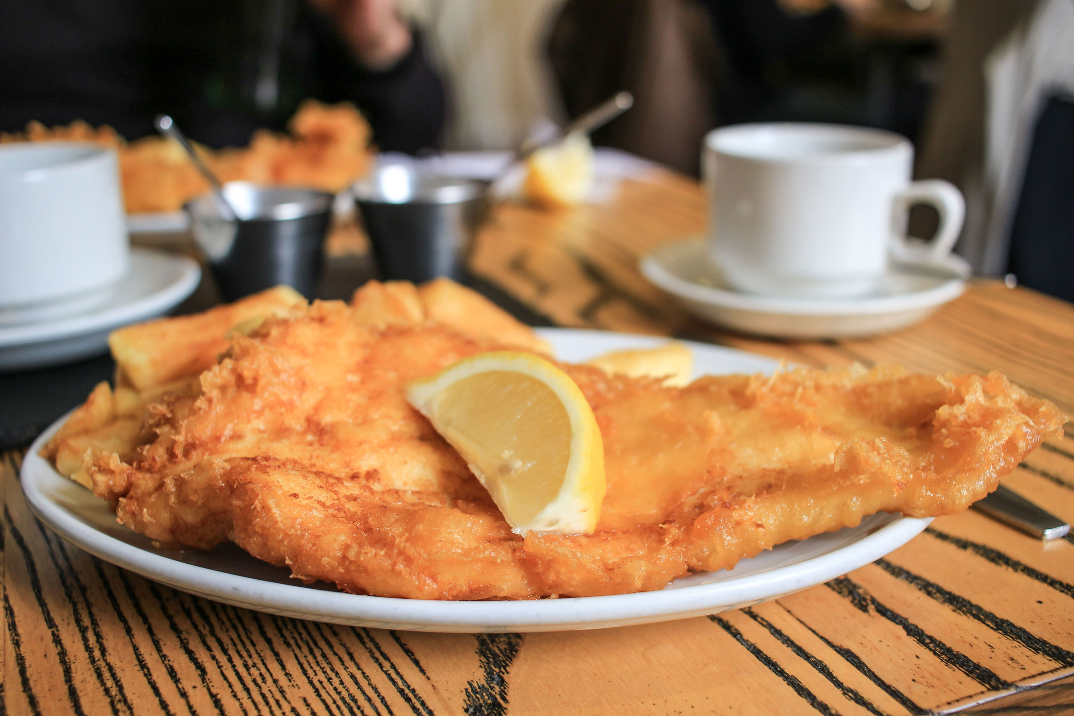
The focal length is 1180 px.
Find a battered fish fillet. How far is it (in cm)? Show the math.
Position in the image: (444, 532)
Edges: (45, 450), (1060, 427)
Size in the image = √((1060 - 45)² + (450 - 427)²) = 1015 px
Real size ≈ 30.3 cm
Depth = focal length × real size / size in the image = 1180 × 30.3 / 1015 = 35.2 cm
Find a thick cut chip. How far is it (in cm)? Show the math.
Position in the image: (190, 337)
Edges: (119, 367), (300, 294)
Size in the image = √((300 - 119)² + (367 - 294)²) = 195 px
Real size ≈ 6.9 cm
Depth = focal length × real size / size in the image = 1180 × 6.9 / 195 = 41.8 cm
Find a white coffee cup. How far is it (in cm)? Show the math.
Position in the image: (816, 207)
Edges: (709, 201), (962, 216)
Size in the image = √((962 - 709)² + (216 - 201)²) = 253 px
Real size ≈ 12.4 cm
Depth = focal length × real size / size in the image = 1180 × 12.4 / 253 = 57.8 cm
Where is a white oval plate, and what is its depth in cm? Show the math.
Position in the image: (389, 612)
Edges: (60, 535), (924, 528)
Size in the image = √((924 - 60)² + (535 - 528)²) = 864 px
Real size ≈ 23.4 cm
Depth = focal length × real size / size in the image = 1180 × 23.4 / 864 = 32.0 cm
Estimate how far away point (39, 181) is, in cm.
52.3
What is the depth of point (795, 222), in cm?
56.9
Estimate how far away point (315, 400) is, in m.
0.38
